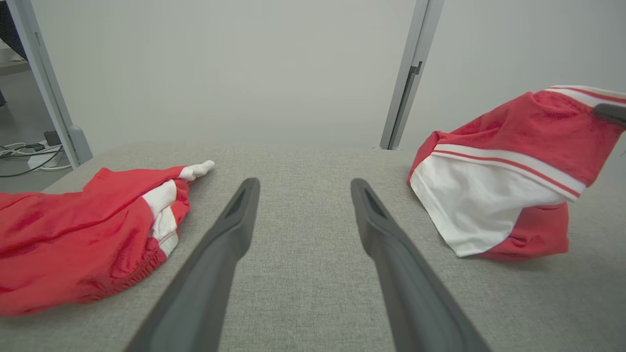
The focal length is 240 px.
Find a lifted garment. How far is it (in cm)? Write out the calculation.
Pixel: (503, 170)
Edge pixels: (516, 98), (516, 259)
Size in pixels = 259 - 98 = 161 px
Physical size ≈ 15.7 cm
Distance from the camera = focal length * physical size / size in pixels = 240 * 15.7 / 161 = 23.4 cm
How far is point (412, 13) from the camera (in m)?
0.58
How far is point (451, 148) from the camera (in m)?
0.29
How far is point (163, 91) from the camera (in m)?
0.67
